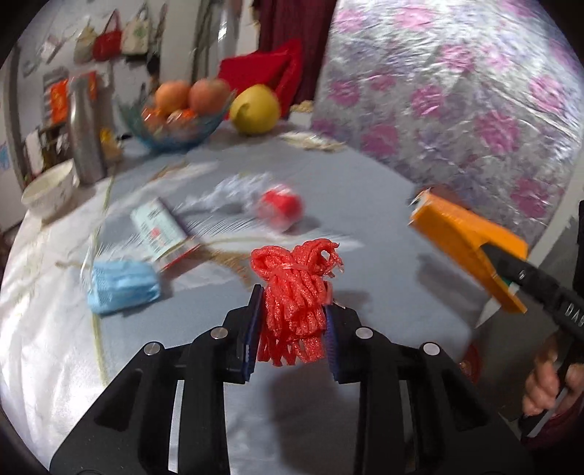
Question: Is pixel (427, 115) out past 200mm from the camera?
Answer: Yes.

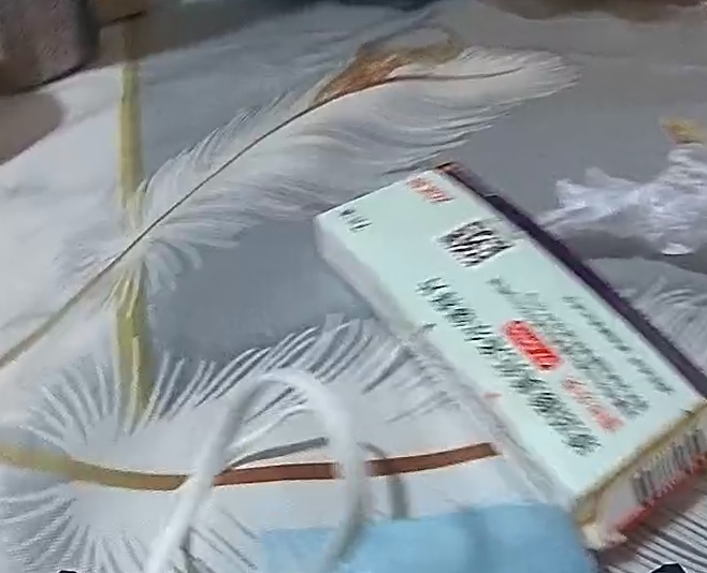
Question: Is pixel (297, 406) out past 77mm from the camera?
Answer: Yes.

